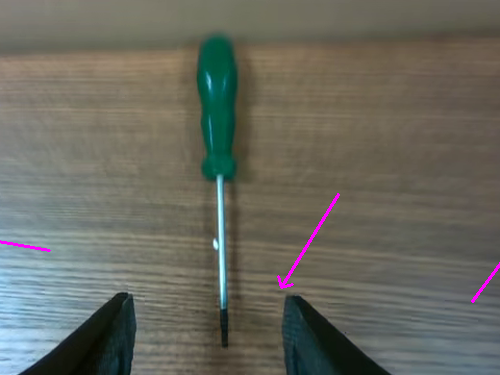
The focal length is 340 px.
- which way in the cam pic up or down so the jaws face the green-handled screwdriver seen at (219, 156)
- up
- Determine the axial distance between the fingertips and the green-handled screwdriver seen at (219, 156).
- ~6.5 centimetres
